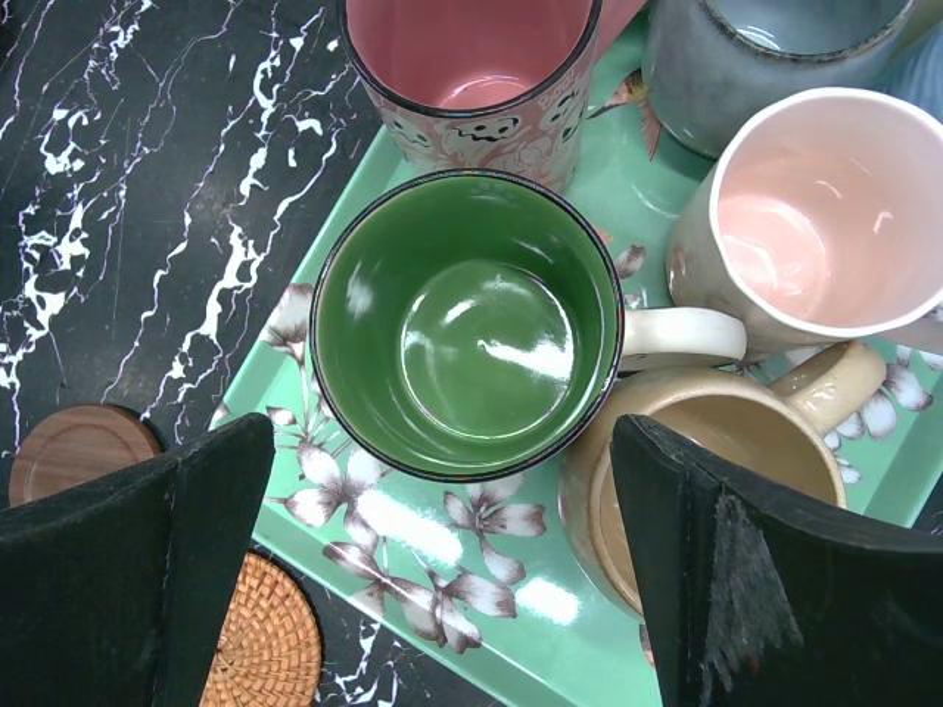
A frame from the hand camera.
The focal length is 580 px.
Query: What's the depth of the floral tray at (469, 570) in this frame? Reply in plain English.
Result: Estimated at 28.7 cm.
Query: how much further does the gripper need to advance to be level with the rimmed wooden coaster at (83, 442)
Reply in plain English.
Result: Roughly 8.5 cm ahead of the tips.
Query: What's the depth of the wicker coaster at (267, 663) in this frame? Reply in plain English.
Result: About 29.3 cm from the camera.
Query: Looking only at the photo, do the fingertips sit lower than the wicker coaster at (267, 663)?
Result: No.
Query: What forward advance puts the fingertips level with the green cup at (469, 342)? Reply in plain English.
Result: 10.5 cm along the approach axis.
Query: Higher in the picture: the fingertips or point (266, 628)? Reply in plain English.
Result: In the picture, the fingertips appear higher than point (266, 628).
